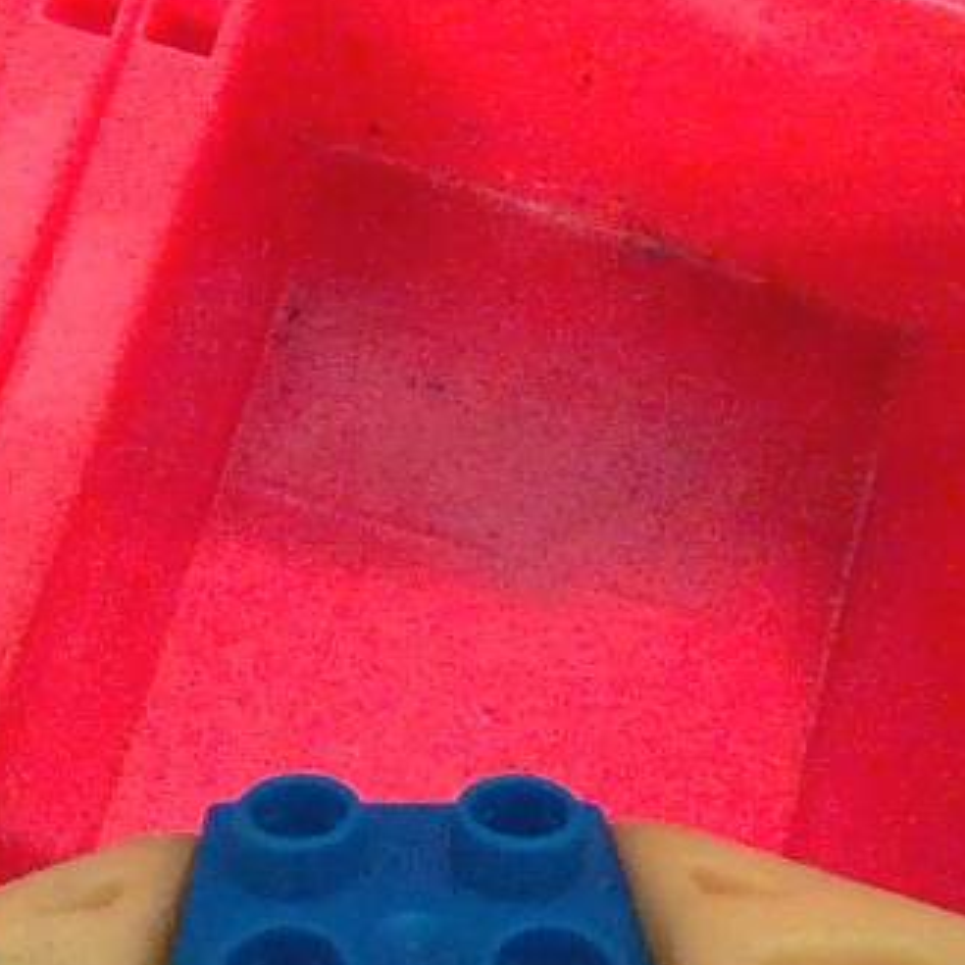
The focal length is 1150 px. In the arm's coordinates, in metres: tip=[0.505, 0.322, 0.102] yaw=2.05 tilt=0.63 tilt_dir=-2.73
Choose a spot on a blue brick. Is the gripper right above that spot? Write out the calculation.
Blue brick: at (428, 963)
Spot straight below the gripper: (405, 884)
Offset right in the image ≈ 0.000 m
Offset up in the image ≈ -0.001 m
Image right, in the arm's axes = (cos(yaw), sin(yaw)) = (cos(2.05), sin(2.05)) = (-0.461, 0.887)
Image up, in the arm's axes = (-sin(yaw), cos(yaw)) = (-0.887, -0.461)
Move = offset right × image right + offset up × image up = 0.000 × (-0.461, 0.887) + (-0.001) × (-0.887, -0.461) = (0.001, 0.000) m
Target = tip + move = (0.505, 0.322) + (0.001, 0.000) = (0.506, 0.322) m
Distance to move = √(0.001² + 0.000²) = 0.001 m
Lined up (within 0.02 m)? 0.001 < 0.02, so yes
